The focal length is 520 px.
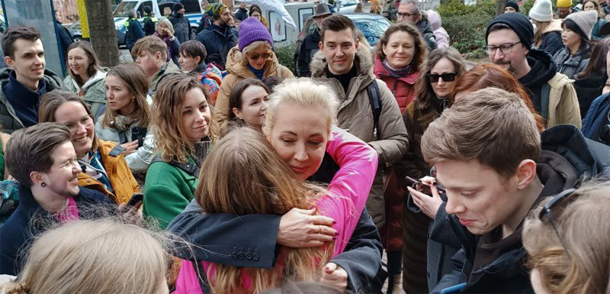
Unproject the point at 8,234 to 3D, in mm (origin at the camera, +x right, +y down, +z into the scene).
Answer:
(-1528, 451, 2656)

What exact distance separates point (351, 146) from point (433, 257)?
0.67 metres

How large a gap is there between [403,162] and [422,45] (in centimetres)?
125

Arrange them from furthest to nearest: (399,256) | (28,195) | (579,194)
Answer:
(399,256) → (28,195) → (579,194)

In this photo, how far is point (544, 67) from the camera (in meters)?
3.48

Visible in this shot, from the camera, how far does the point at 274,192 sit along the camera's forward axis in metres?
1.77

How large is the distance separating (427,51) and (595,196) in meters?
3.54

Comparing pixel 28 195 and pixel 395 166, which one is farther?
pixel 395 166

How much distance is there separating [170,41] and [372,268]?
9.48 metres

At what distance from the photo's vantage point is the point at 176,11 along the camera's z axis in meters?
13.2

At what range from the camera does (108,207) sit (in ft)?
9.87

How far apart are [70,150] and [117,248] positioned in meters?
1.56

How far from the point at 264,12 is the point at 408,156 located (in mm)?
12427

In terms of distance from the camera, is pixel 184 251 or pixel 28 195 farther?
pixel 28 195

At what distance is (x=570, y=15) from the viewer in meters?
6.30

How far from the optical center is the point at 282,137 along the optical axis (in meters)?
2.12

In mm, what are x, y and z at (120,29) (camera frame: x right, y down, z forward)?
(-6439, -4106, 18047)

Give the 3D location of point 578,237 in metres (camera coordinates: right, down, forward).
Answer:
(0.65, 0.22, 1.23)

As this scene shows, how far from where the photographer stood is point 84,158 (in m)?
3.43

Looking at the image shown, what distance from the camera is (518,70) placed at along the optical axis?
3.50 meters

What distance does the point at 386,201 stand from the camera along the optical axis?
413 cm

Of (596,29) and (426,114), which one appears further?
(596,29)

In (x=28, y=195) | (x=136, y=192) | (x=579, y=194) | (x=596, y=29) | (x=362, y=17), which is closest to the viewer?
(x=579, y=194)
